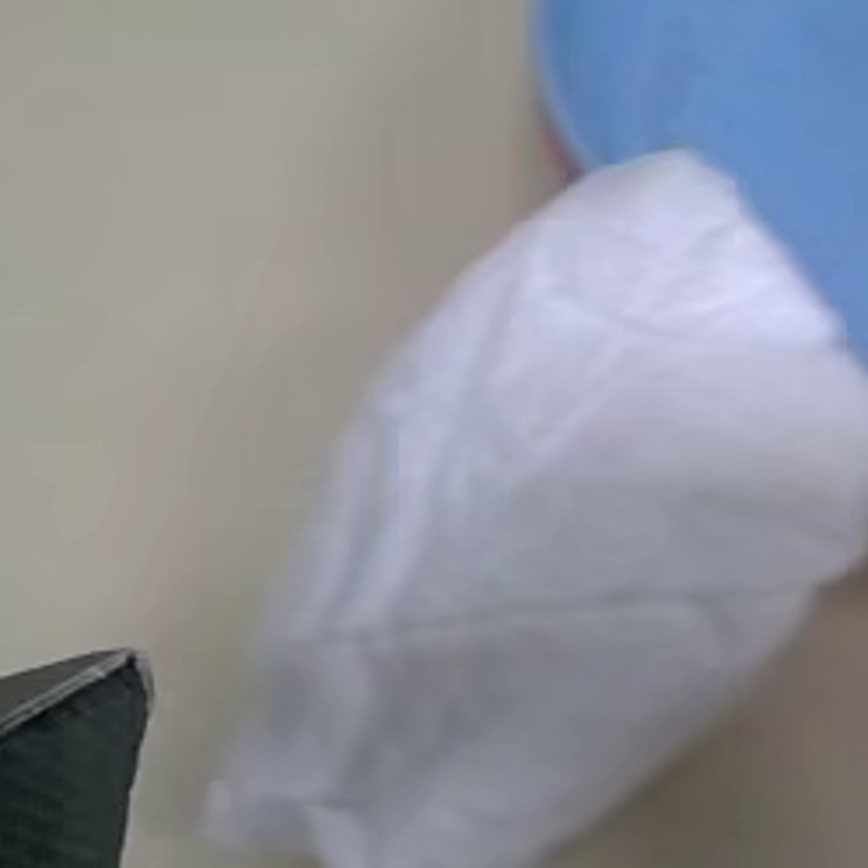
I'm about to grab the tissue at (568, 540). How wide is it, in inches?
Roughly 1.6in.

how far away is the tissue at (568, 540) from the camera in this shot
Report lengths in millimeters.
Depth: 118mm.

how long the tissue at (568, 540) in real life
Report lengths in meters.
About 0.072m, I think.

